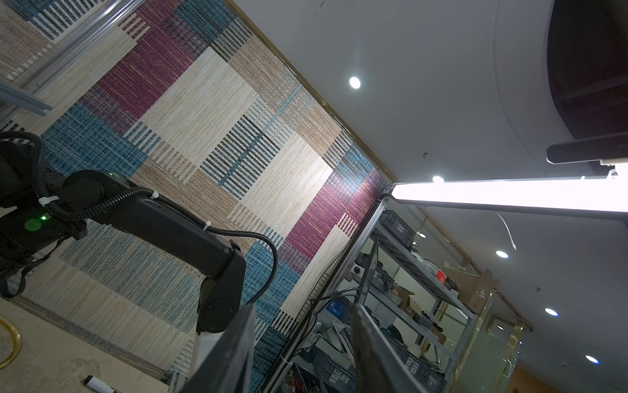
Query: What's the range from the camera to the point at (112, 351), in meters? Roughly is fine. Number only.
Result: 0.61
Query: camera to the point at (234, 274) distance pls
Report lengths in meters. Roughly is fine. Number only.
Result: 0.39
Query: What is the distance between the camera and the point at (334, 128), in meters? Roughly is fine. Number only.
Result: 0.82
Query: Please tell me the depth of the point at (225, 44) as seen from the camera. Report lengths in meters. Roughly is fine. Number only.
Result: 0.70
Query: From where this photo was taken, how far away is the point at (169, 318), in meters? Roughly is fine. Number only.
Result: 0.67
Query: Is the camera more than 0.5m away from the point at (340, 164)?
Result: yep
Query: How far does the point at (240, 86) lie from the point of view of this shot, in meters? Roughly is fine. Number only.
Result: 0.72
